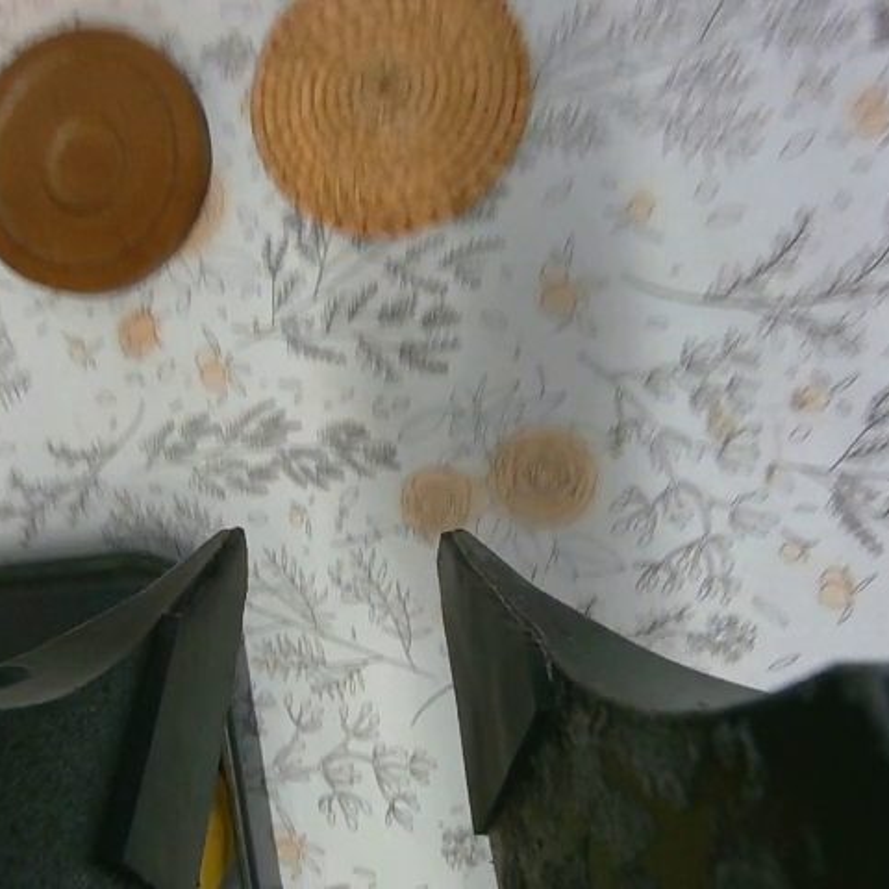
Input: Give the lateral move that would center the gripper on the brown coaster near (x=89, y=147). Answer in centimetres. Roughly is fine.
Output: Left 11 centimetres.
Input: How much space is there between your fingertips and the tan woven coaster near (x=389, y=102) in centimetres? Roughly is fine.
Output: 20 centimetres.
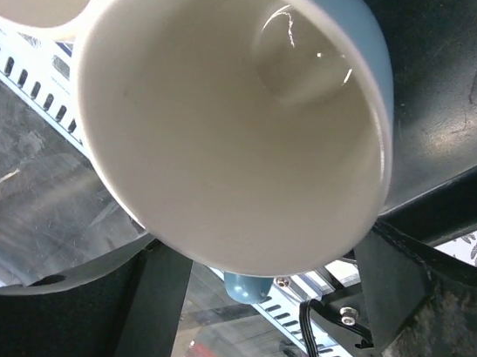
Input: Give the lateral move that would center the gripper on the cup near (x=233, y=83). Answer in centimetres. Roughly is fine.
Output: Left 2 centimetres.
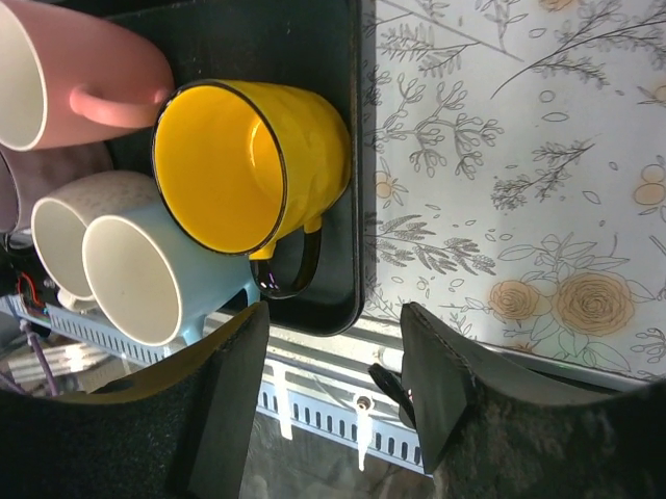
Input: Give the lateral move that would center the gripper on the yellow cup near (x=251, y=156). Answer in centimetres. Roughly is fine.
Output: Left 6 centimetres.
